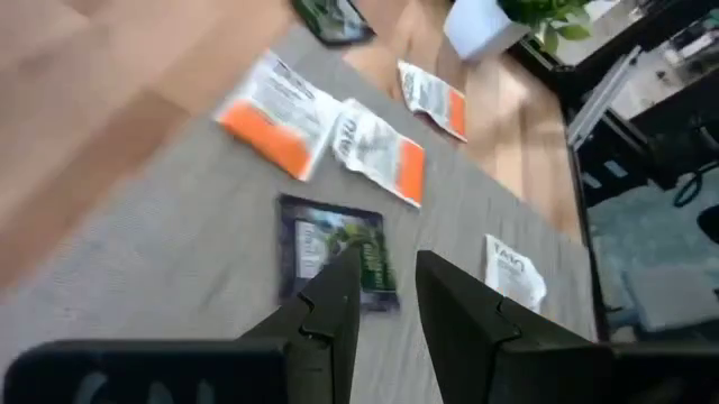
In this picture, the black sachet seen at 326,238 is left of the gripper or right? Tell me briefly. The answer is left.
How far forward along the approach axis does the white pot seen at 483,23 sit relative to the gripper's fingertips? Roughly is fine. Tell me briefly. 35 centimetres more.
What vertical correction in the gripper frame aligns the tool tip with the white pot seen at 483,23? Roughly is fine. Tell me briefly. The gripper should go 11 centimetres up.
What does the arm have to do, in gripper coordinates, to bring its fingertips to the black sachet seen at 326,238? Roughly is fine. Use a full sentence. Move 3 centimetres to the left, 4 centimetres down and 10 centimetres forward.
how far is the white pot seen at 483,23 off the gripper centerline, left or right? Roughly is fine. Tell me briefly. Looks like 12 centimetres to the right.
